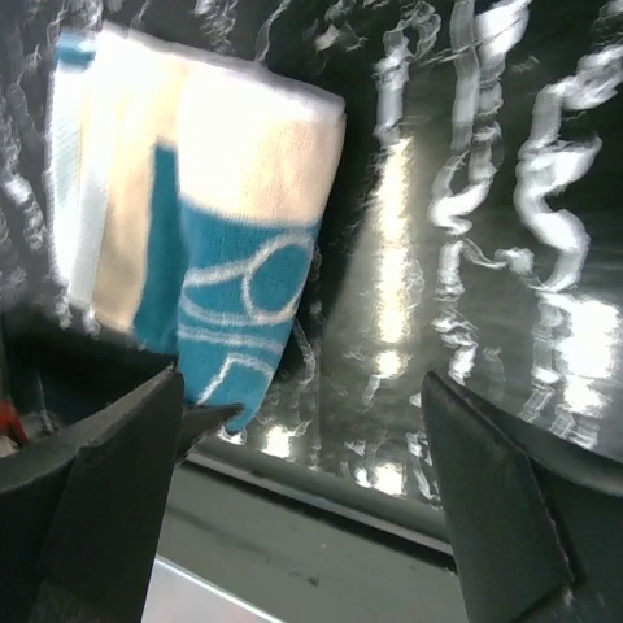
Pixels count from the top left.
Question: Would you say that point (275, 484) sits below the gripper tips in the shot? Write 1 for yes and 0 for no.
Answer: 1

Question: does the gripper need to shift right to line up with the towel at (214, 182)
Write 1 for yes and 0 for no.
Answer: 0

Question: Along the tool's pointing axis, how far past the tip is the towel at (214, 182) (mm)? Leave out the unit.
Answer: 118

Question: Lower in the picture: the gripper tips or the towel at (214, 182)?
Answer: the gripper tips

